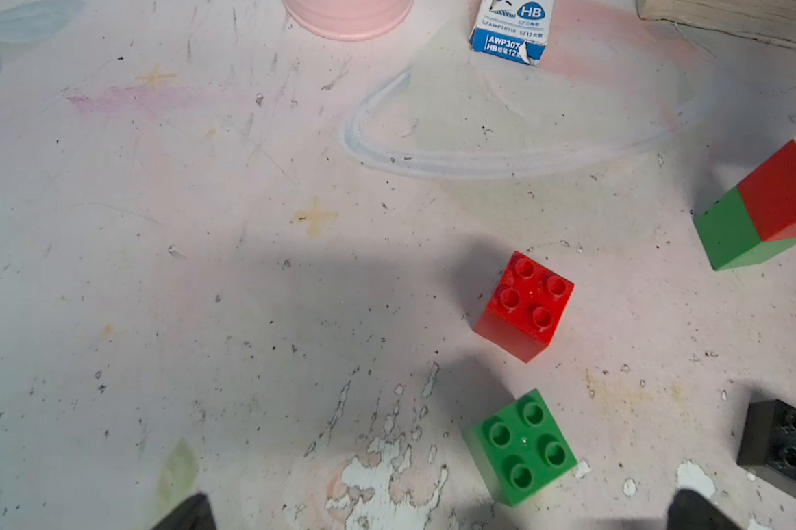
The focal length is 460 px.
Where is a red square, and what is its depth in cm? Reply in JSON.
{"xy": [531, 295], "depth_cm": 21.3}
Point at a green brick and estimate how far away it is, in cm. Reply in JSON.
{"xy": [521, 452], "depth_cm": 18.7}
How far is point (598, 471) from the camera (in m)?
0.22
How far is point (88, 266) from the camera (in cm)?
24.5
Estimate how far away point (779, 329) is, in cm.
25.7
